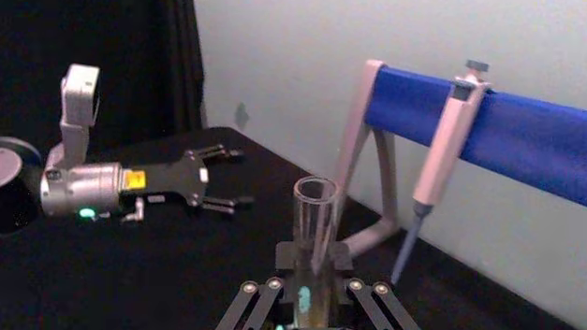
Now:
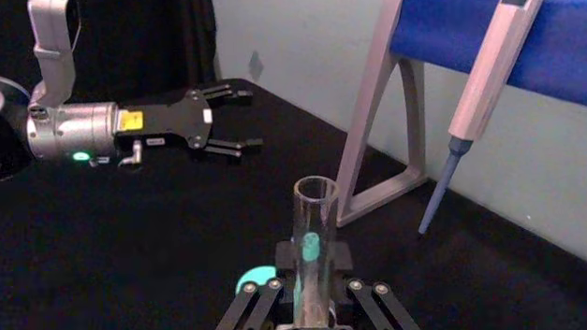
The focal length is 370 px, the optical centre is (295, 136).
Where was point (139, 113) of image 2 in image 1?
[142, 173]
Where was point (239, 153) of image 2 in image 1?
[232, 210]
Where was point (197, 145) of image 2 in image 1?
[194, 202]
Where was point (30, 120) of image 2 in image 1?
[44, 180]
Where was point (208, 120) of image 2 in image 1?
[204, 178]
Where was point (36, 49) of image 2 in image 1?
[63, 123]
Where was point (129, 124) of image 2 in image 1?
[133, 183]
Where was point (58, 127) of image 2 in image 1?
[69, 187]
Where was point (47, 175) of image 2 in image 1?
[41, 225]
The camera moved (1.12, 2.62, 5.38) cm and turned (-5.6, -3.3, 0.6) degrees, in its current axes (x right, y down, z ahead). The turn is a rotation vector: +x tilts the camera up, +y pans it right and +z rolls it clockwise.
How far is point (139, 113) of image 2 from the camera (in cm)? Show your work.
Match in image 1: (142, 173)
Lens distortion: small
Corrected for the turn = (142, 173) rotated by (5.6, 3.3, -0.6) degrees = (167, 138)
Disparity in x = 167 - 139 = 28 px
Pixels from centre = 167 - 295 = -128 px
Depth = (focal length · move right - pixels from centre · move ahead) / disparity = (370 · 1.12 - (-128) · 5.38) / 28 = (414.4 - (-688.64)) / 28 = 1103.04 / 28 = 39.4 cm
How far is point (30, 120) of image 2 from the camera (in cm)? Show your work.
Match in image 1: (44, 180)
Lens distortion: small
Corrected for the turn = (44, 180) rotated by (5.6, 3.3, -0.6) degrees = (76, 145)
Disparity in x = 76 - 30 = 46 px
Pixels from centre = 76 - 295 = -219 px
Depth = (focal length · move right - pixels from centre · move ahead) / disparity = (370 · 1.12 - (-219) · 5.38) / 46 = (414.4 - (-1178.22)) / 46 = 1592.62 / 46 = 34.6 cm
